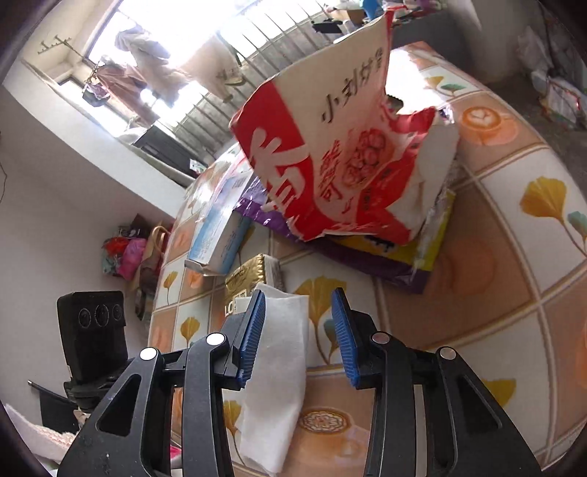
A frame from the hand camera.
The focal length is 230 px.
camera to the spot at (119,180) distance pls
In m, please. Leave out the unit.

0.82

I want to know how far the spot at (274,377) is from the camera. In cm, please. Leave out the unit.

13

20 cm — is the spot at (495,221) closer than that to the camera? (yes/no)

Yes.

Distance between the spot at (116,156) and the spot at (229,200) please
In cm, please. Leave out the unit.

113

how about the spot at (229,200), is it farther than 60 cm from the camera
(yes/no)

No.

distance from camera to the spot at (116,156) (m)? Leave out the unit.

0.84

